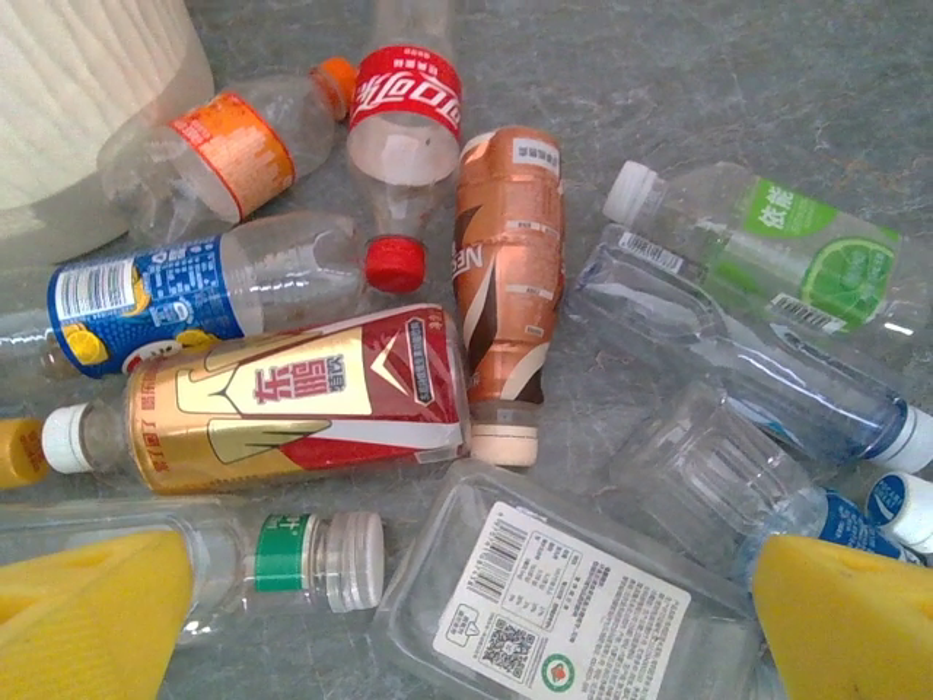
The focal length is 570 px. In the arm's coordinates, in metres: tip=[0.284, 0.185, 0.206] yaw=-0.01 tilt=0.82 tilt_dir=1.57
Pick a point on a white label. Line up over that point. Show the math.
White label: pixel (569, 605)
Where the gripper would land: (478, 561)
Gap right in the picture ~ 0.035 m
Gap up in the picture ~ -0.016 m
Picture right, in the arm's axes = (cos(yaw), sin(yaw)) = (cos(-0.01), sin(-0.01)) = (1.000, -0.010)
Picture up, in the arm's axes = (-sin(yaw), cos(yaw)) = (0.010, 1.000)
Move = gap right * picture right + gap up * picture up = 0.035 * (1.000, -0.010) + (-0.016) * (0.010, 1.000) = (0.035, -0.016) m
Goal = tip + move = (0.284, 0.185) + (0.035, -0.016) = (0.319, 0.169) m
Length of the move = sqrt(0.035**2 + (-0.016)**2) = 0.038 m
Lined up to begin with (within 0.02 m)? 0.038 >= 0.02, so no
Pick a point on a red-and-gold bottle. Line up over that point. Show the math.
Red-and-gold bottle: pixel (292, 394)
Where the gripper would land: (478, 561)
Gap right in the picture ~ -0.077 m
Gap up in the picture ~ 0.065 m
Picture right, in the arm's axes = (cos(yaw), sin(yaw)) = (cos(-0.01), sin(-0.01)) = (1.000, -0.010)
Picture up, in the arm's axes = (-sin(yaw), cos(yaw)) = (0.010, 1.000)
Move = gap right * picture right + gap up * picture up = -0.077 * (1.000, -0.010) + 0.065 * (0.010, 1.000) = (-0.076, 0.066) m
Goal = tip + move = (0.284, 0.185) + (-0.076, 0.066) = (0.208, 0.251) m
Length of the move = sqrt((-0.076)**2 + 0.066**2) = 0.101 m
Lined up to begin with (within 0.02 m)? 0.101 >= 0.02, so no
